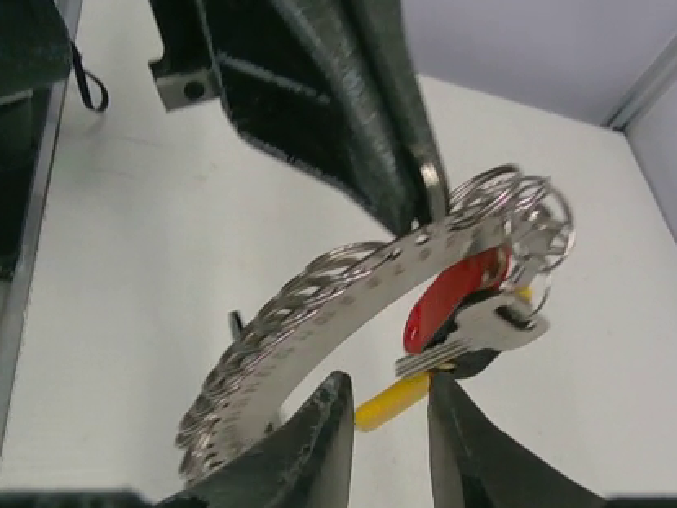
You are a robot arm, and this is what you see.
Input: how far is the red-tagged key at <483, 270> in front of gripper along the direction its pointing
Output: 2.6 centimeters
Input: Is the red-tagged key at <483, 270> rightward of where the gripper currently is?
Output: yep
